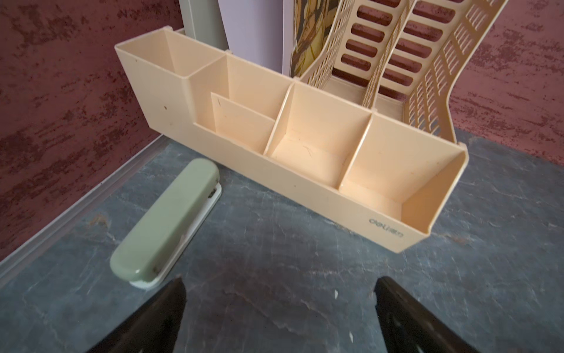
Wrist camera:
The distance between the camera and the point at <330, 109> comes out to 19.7 cm.
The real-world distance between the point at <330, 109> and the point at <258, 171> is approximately 9.4 cm.
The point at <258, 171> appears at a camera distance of 21.4 cm.
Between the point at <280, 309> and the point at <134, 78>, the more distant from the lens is the point at <134, 78>.
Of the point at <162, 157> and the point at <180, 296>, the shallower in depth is the point at <180, 296>.
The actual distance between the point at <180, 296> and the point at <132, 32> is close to 27.2 cm.
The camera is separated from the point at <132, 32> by 22.4 cm.
